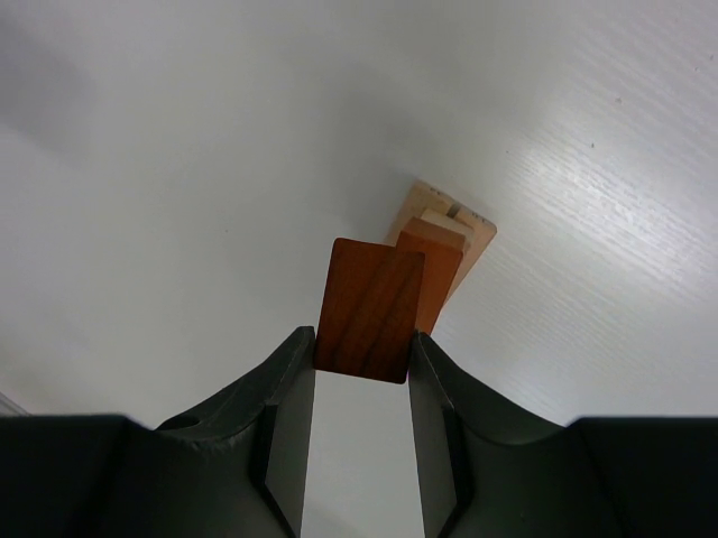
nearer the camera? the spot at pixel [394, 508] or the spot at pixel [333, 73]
the spot at pixel [333, 73]
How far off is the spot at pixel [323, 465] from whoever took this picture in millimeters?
approximately 356 mm
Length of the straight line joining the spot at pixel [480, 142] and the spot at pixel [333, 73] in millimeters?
approximately 92 mm
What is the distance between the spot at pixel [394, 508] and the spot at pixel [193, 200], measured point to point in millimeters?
approximately 281 mm
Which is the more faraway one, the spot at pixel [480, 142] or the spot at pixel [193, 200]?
the spot at pixel [193, 200]
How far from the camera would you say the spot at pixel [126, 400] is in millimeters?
approximately 392 mm
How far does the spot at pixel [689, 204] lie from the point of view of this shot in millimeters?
approximately 226 mm
